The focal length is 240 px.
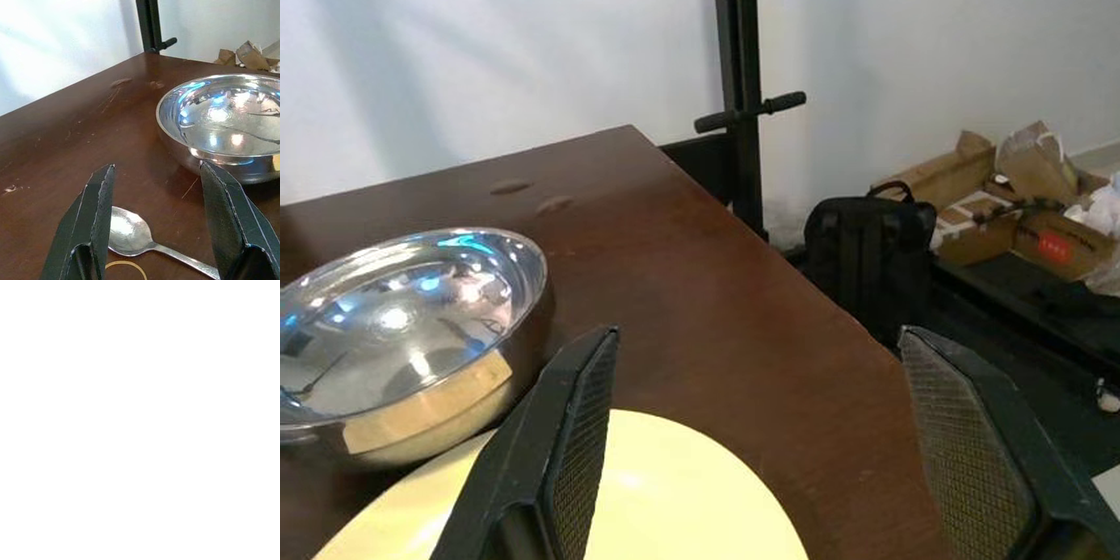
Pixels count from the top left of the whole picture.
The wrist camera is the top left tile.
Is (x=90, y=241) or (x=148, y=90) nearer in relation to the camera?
(x=90, y=241)

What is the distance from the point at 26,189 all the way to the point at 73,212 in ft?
0.895

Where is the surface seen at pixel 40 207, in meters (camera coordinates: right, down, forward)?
(-0.119, 0.081, 0.281)

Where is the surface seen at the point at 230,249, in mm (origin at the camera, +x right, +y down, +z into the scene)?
(28, 34, 74)

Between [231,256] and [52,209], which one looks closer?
[231,256]

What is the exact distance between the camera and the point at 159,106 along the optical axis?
0.278 meters

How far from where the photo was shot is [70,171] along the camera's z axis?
1.062ft

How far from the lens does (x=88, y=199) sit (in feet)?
0.263

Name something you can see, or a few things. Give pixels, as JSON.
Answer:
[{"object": "thin yellow rubber band", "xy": [124, 269]}]

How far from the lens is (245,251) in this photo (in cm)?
6.7

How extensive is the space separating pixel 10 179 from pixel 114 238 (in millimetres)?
200

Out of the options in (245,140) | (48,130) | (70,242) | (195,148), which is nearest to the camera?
(70,242)

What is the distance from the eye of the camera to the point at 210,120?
304mm

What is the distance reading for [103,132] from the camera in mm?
392

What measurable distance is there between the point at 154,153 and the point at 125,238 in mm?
126

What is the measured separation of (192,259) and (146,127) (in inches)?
8.63

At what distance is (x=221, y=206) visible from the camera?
79mm

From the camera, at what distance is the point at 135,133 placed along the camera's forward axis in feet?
1.212
